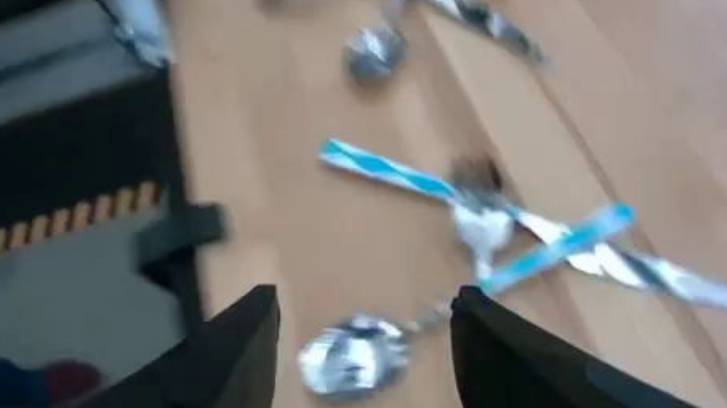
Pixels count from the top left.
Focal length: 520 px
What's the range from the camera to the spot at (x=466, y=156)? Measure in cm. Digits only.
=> 30
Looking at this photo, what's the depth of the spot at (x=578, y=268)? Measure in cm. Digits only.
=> 26
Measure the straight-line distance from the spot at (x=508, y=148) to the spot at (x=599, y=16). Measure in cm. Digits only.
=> 11
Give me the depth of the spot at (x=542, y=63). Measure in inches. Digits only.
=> 13
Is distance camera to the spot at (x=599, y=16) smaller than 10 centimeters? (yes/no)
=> No.
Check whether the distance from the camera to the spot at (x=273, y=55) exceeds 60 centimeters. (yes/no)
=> No.
